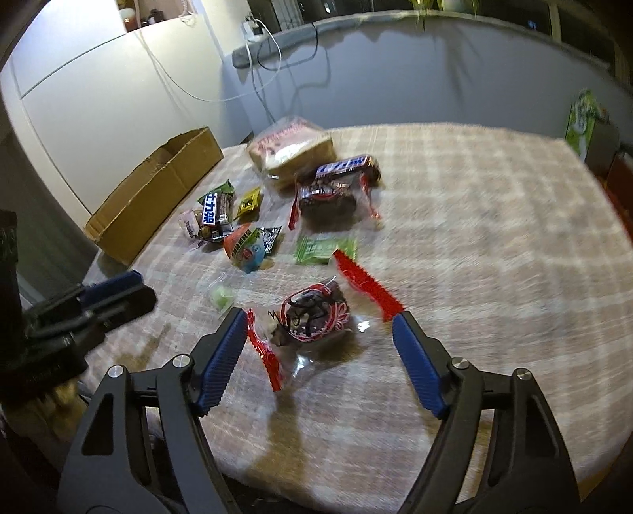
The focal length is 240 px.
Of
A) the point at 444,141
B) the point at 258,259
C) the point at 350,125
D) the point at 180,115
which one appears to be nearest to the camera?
the point at 258,259

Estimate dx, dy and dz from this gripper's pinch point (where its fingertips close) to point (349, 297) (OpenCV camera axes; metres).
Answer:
(0.020, -0.005, 0.030)

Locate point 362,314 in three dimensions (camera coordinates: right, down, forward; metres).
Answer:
(0.028, 0.041, 0.149)

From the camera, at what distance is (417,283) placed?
0.502ft

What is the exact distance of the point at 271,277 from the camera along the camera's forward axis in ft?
0.615

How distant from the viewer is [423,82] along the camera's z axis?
0.519 metres

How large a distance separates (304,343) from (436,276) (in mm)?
97

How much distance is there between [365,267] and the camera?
0.173 m

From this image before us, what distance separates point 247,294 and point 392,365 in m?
0.118

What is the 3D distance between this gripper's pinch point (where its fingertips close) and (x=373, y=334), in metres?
0.037

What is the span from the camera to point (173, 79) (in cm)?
44.6

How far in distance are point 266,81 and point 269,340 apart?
792 millimetres

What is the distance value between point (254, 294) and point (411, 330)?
0.408 ft

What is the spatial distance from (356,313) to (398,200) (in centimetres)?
11.3

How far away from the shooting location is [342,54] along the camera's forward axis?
1.715 feet

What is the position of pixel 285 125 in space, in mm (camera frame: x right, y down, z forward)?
(-41, -156, 277)

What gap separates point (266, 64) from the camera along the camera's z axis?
0.586 metres

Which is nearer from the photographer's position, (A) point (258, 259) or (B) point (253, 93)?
(A) point (258, 259)

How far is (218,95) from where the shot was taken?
619 millimetres

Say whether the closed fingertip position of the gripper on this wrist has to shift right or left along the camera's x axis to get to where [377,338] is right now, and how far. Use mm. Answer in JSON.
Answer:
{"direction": "right", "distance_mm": 35}

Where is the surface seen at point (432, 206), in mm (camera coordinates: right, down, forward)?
(100, -38, 194)

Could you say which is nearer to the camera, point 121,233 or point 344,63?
point 121,233

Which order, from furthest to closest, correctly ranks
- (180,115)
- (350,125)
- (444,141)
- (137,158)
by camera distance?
(350,125), (180,115), (137,158), (444,141)

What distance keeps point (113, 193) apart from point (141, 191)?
6.80 inches

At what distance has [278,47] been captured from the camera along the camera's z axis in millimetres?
529

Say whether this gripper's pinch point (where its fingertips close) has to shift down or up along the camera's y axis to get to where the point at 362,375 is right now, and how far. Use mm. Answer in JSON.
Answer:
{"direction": "down", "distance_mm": 35}

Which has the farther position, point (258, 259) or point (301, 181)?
point (301, 181)
